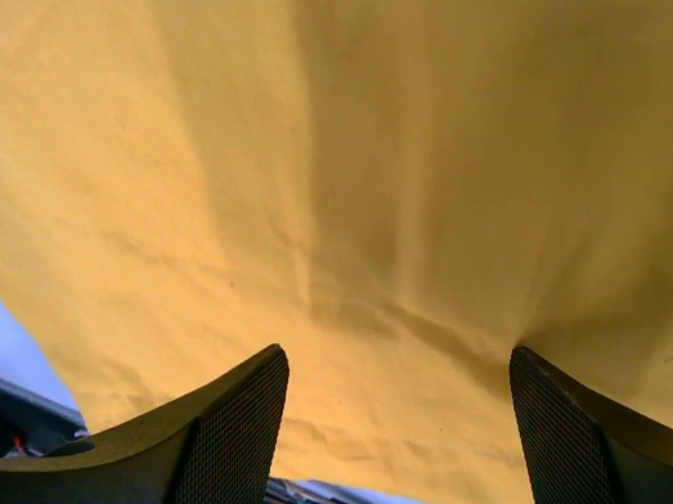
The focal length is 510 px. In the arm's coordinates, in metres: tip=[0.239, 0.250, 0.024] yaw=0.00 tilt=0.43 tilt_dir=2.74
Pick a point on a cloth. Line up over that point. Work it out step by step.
Cloth: at (417, 176)
Spot straight below the gripper: (410, 328)
Gap right in the picture ≈ 0.001 m
Gap up in the picture ≈ 0.053 m
Picture right, in the arm's axes = (cos(yaw), sin(yaw)) = (cos(0.00), sin(0.00)) = (1.000, 0.000)
Picture up, in the arm's axes = (-sin(yaw), cos(yaw)) = (0.000, 1.000)
Move = gap right × picture right + gap up × picture up = 0.001 × (1.000, 0.000) + 0.053 × (0.000, 1.000) = (0.001, 0.053) m
Target = tip + move = (0.239, 0.250) + (0.001, 0.053) = (0.240, 0.303) m
Length of the move = √(0.001² + 0.053²) = 0.053 m
Lined up to begin with (within 0.02 m)? 0.053 ≥ 0.02, so no
